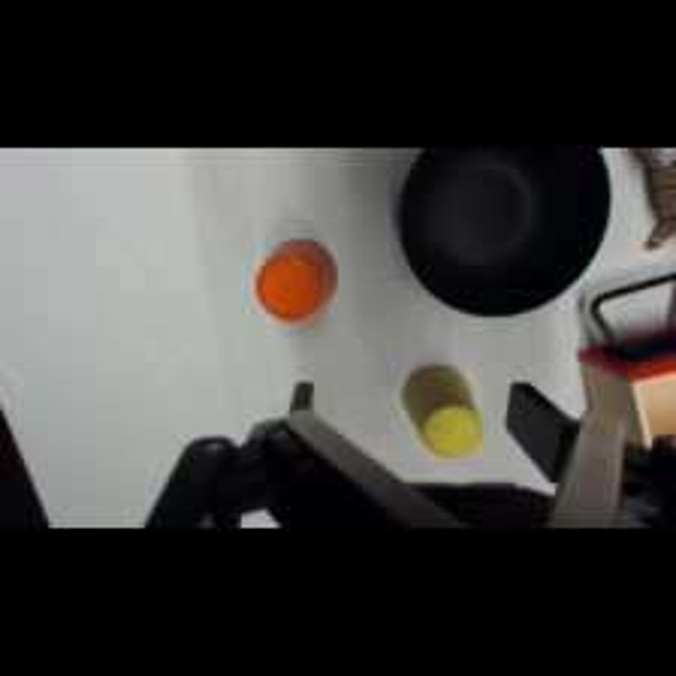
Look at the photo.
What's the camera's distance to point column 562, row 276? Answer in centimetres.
About 33.2 cm.
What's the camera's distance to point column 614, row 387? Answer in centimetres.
About 35.8 cm.
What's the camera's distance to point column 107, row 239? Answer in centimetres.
About 39.4 cm.
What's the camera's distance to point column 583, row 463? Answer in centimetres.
About 8.7 cm.
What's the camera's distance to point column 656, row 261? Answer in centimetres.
About 37.6 cm.
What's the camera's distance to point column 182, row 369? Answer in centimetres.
About 43.5 cm.
